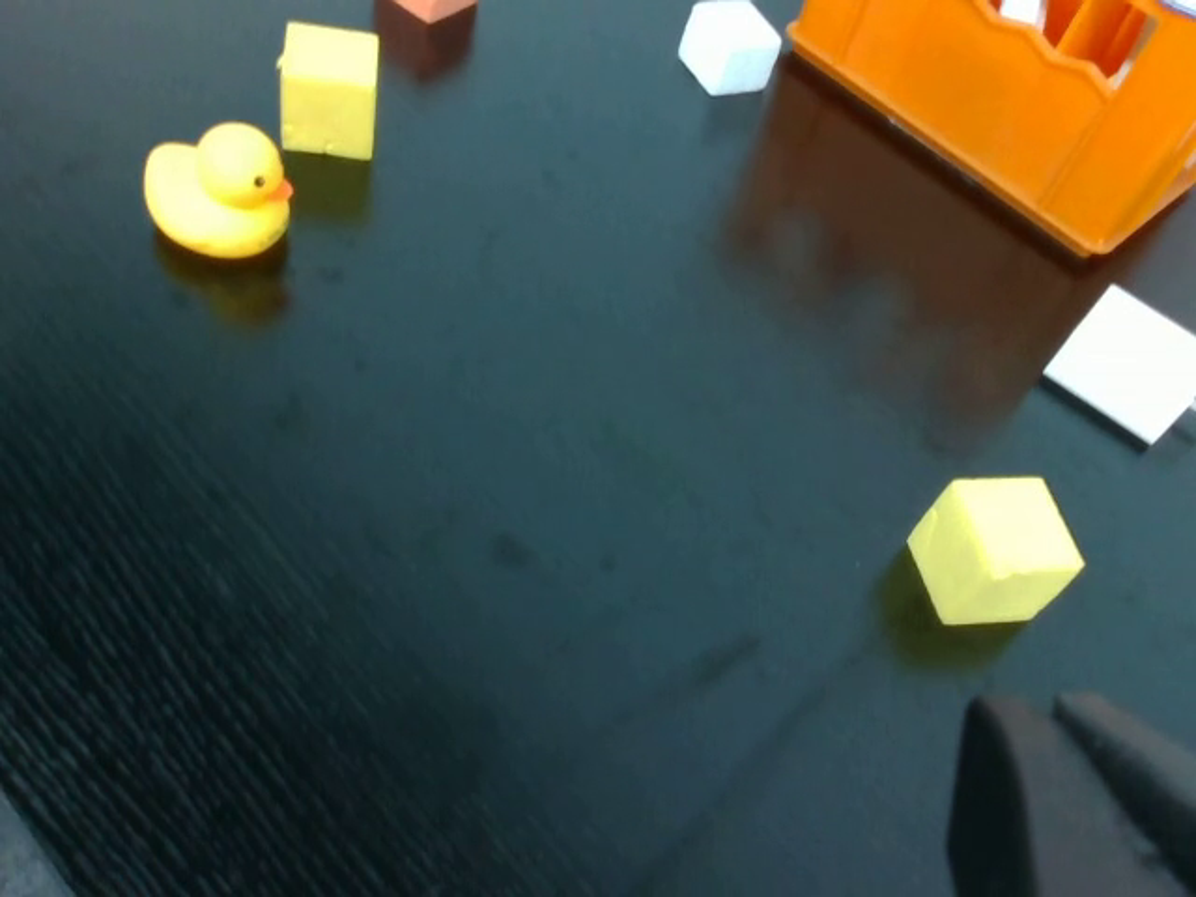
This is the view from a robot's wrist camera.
Q1. Does the yellow rubber duck at <219, 185> measure less than 10 cm from side to side?
A1. yes

Q2. open gripper how much for the yellow cube at <995, 548>? Answer in a sentence.
A2. I'd estimate 5.0 cm.

